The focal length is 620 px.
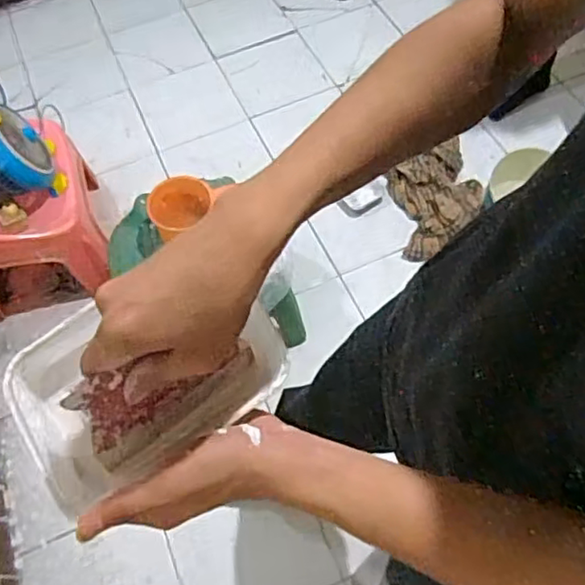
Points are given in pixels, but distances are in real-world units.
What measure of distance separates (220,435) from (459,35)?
0.29 metres

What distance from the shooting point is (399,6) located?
2.06m

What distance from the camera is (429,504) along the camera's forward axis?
1.304ft

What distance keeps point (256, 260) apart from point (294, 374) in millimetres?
1193

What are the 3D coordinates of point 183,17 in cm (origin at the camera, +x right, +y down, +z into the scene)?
(-35.9, -91.2, 192.0)

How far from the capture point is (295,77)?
6.237 ft

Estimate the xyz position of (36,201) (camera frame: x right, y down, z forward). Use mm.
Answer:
(-571, -204, 1321)

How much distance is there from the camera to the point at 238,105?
6.073 ft

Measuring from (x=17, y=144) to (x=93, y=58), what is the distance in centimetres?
78.9

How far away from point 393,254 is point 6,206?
2.985 feet

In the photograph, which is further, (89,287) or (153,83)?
(153,83)

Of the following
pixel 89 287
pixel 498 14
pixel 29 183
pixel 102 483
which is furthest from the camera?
pixel 89 287

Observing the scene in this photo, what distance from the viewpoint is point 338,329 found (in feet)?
5.09

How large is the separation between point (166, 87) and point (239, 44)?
0.27 m

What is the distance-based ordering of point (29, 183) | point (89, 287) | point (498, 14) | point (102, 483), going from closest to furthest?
point (498, 14) → point (102, 483) → point (29, 183) → point (89, 287)

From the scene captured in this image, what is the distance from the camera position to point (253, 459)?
1.295 ft

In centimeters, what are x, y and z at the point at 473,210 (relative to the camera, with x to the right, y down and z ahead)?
(43.1, -20.4, 150.7)

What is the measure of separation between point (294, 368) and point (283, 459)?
111.8 cm

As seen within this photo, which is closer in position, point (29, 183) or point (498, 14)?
point (498, 14)

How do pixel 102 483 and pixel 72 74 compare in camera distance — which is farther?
pixel 72 74

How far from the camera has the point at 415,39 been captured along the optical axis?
39.6cm

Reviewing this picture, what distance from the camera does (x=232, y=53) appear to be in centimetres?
187.2

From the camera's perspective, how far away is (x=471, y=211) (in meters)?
1.51
